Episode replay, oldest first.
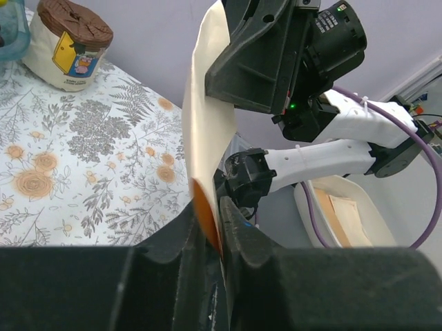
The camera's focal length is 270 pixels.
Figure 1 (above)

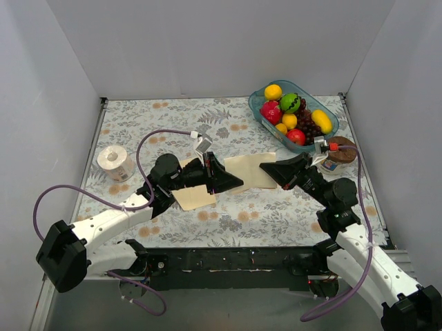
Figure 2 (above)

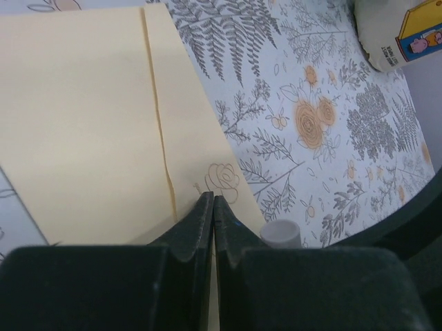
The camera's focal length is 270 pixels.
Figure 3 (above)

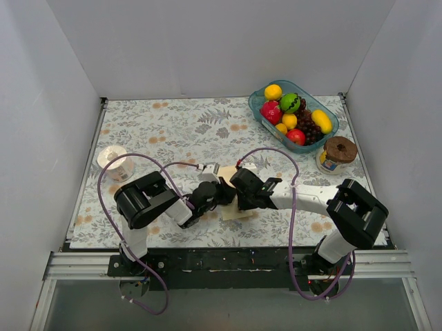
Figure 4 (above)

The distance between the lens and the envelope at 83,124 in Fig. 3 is 0.12 m.
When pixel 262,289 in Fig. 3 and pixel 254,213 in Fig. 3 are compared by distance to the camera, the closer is pixel 262,289 in Fig. 3.
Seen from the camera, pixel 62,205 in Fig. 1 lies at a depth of 0.37 m.
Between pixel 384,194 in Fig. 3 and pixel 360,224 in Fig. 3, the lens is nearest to pixel 360,224 in Fig. 3.
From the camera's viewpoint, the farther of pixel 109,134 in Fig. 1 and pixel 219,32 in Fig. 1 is pixel 109,134 in Fig. 1.
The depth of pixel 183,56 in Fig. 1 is 0.64 m.
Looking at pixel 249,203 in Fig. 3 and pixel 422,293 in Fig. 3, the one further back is pixel 249,203 in Fig. 3.
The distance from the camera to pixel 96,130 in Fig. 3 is 0.12 m.
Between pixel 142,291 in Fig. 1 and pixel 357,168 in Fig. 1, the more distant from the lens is pixel 357,168 in Fig. 1.
